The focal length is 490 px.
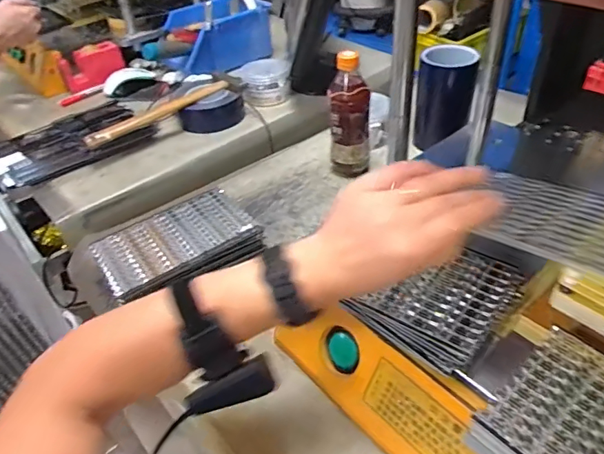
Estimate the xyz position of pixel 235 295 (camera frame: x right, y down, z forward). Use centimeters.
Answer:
(-4.8, 5.0, 35.3)

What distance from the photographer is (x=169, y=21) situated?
44.79 inches

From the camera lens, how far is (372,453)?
1.467 ft

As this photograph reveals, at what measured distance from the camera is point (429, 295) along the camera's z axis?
43.1cm

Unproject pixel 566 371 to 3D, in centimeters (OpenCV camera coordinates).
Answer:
(19.5, 10.7, 35.9)

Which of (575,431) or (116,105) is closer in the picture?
(575,431)

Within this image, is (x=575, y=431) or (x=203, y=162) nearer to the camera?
(x=575, y=431)

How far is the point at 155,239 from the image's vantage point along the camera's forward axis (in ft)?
2.11

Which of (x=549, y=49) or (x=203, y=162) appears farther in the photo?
(x=203, y=162)

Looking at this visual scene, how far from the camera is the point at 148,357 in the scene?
1.121 feet

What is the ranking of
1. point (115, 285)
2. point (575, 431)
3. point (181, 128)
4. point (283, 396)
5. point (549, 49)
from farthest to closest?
point (181, 128), point (549, 49), point (115, 285), point (283, 396), point (575, 431)

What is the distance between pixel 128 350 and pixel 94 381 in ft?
0.10

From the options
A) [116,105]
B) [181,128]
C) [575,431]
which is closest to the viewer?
[575,431]

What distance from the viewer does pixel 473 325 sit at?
40.4 cm

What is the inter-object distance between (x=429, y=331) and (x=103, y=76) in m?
1.00

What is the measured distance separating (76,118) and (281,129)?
0.41m

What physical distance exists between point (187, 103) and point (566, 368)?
0.76 metres

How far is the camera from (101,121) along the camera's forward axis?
3.246 feet

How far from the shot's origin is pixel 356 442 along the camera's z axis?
1.503 feet

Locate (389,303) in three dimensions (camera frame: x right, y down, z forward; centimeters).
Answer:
(7.7, 6.7, 42.7)

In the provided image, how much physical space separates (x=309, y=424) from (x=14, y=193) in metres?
0.69

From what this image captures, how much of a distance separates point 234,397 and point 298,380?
0.16 meters

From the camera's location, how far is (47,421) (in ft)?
1.05
